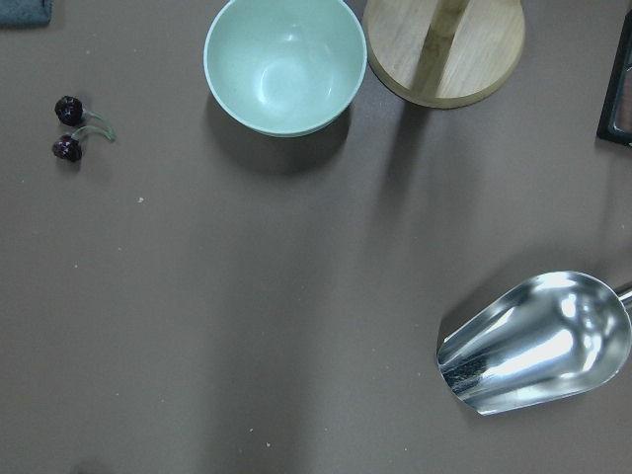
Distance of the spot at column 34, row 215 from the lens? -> 0.424 metres.
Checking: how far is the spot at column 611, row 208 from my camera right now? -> 0.408 metres.
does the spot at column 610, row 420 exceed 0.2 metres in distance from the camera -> Yes.
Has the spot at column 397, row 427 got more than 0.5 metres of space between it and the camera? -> No.
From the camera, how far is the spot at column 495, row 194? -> 0.412 metres.
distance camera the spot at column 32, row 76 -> 0.439 metres.
